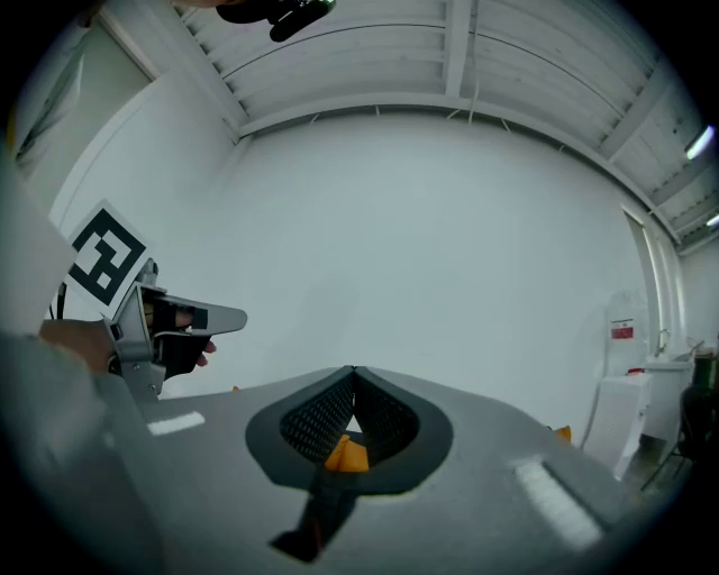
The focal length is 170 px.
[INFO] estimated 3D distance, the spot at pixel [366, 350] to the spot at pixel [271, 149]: 166.4 centimeters
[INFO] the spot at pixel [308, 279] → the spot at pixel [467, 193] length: 91.7 centimeters
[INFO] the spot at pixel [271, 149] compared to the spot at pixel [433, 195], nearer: the spot at pixel [433, 195]
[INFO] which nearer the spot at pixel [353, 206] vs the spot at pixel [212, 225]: the spot at pixel [353, 206]
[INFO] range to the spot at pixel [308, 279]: 75.8 centimeters
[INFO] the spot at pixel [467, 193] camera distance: 72.5 centimeters
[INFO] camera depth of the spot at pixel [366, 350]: 64.1 centimeters
